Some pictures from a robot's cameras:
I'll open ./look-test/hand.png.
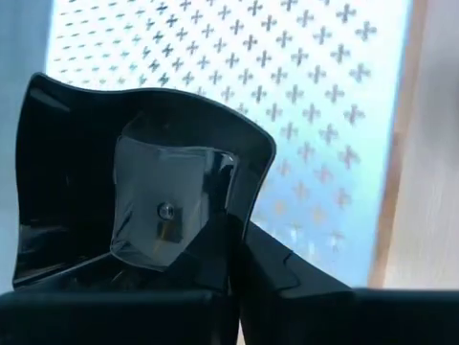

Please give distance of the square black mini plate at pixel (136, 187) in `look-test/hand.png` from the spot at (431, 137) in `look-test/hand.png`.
Roughly 0.207 m.

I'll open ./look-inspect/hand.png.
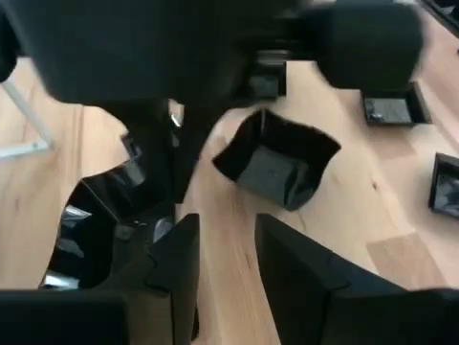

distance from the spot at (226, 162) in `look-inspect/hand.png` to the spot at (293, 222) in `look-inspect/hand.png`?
Roughly 0.079 m.

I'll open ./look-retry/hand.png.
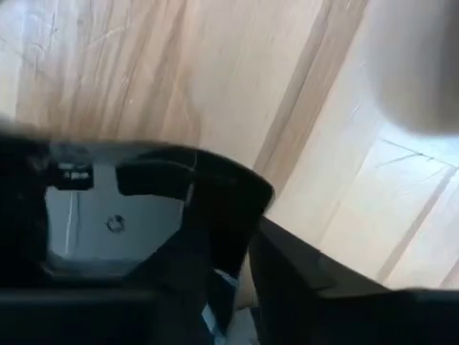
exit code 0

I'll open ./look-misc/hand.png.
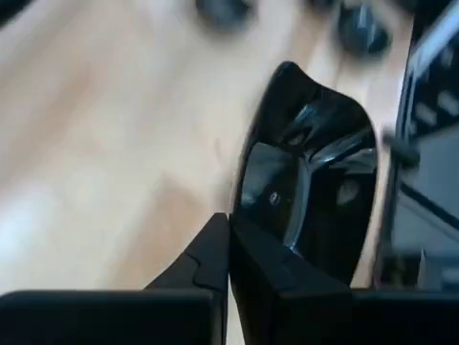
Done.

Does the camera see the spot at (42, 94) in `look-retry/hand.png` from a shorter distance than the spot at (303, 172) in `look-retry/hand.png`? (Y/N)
Y

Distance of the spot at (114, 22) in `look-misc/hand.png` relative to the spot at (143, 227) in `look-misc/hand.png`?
About 0.202 m, straight-line.

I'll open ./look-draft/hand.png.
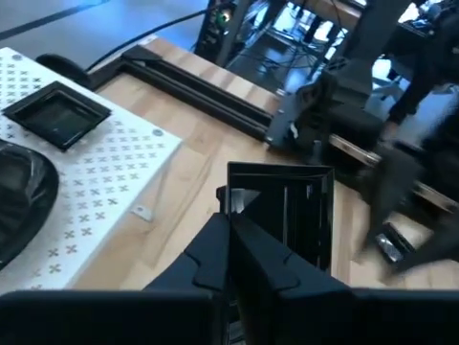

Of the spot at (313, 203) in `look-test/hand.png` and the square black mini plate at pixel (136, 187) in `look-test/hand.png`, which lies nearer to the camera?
The spot at (313, 203) in `look-test/hand.png` is in front.

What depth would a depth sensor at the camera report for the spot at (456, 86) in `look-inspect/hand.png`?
Looks like 0.370 m.

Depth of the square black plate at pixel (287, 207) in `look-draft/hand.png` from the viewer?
That's 0.128 m.

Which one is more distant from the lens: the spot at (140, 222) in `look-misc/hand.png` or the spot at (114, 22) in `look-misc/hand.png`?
The spot at (114, 22) in `look-misc/hand.png` is further away.

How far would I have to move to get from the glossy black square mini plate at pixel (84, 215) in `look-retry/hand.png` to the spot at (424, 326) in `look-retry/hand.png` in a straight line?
They're about 0.100 m apart.

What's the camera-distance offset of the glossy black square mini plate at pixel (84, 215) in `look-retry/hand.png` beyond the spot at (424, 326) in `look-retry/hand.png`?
The gap is 0.067 m.

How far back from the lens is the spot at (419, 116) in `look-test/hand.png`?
0.234 m, roughly.

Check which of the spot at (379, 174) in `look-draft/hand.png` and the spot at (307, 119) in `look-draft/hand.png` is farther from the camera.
It would be the spot at (307, 119) in `look-draft/hand.png`.

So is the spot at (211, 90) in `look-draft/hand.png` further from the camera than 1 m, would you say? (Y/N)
N

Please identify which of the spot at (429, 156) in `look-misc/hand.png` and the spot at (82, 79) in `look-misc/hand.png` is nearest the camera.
the spot at (82, 79) in `look-misc/hand.png`

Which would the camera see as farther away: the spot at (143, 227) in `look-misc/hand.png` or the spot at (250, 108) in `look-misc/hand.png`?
The spot at (250, 108) in `look-misc/hand.png` is further away.

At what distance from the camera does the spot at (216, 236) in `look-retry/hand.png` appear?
Looks like 0.113 m.

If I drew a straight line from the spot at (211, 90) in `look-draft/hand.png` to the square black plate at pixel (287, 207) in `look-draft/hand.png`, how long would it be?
Somewhere around 0.522 m.

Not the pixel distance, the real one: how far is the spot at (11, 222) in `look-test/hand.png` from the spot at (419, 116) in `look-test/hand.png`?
They're about 2.295 m apart.

